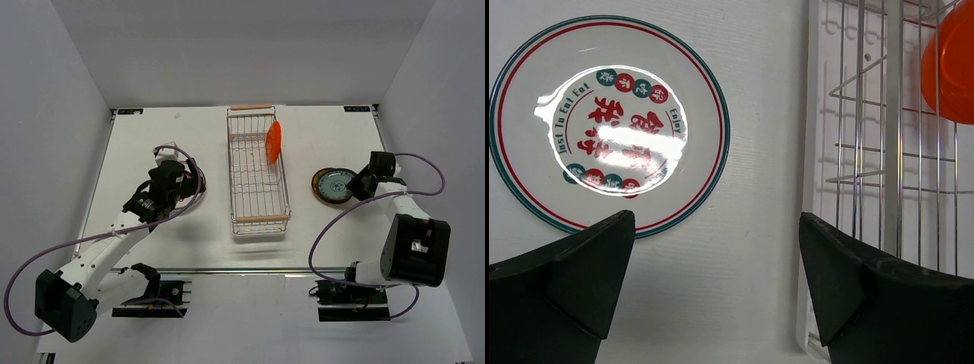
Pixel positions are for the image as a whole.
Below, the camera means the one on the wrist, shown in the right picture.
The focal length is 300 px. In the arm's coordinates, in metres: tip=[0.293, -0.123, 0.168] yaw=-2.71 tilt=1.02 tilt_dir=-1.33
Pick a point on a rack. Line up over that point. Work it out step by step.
Rack: pixel (891, 151)
Spot straight below the gripper: (678, 218)
Error right in the picture ≈ 0.129 m
Error up in the picture ≈ 0.046 m
Picture right, in the arm's axes = (cos(yaw), sin(yaw)) = (cos(-2.71), sin(-2.71)) = (-0.908, -0.418)
Picture up, in the arm's axes = (-sin(yaw), cos(yaw)) = (0.418, -0.908)
Move = error right × picture right + error up × picture up = 0.129 × (-0.908, -0.418) + 0.046 × (0.418, -0.908) = (-0.098, -0.096) m
New position = tip + move = (0.293, -0.123) + (-0.098, -0.096) = (0.195, -0.219) m
Distance to move = √((-0.098)² + (-0.096)²) = 0.137 m
Lined up already (within 0.02 m)? 0.137 ≥ 0.02, so no
